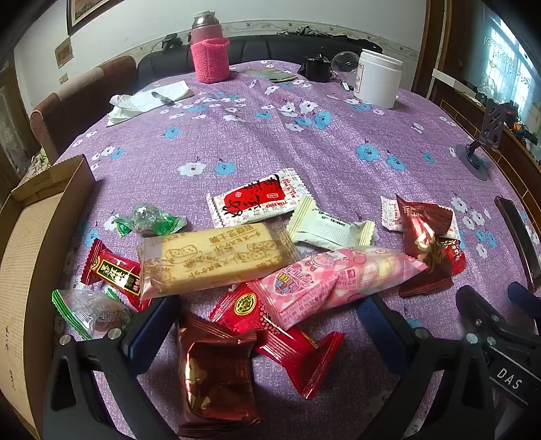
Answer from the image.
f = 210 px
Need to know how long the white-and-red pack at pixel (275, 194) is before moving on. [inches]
2.8 inches.
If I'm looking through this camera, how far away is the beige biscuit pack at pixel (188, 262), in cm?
10.0 centimeters.
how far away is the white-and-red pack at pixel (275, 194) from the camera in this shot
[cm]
14.6 centimeters.
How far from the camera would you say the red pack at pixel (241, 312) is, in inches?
3.8 inches.
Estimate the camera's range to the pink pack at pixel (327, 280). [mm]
90 millimeters.
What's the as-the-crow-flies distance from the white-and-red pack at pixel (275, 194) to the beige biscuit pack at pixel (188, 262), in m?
0.076 meters.
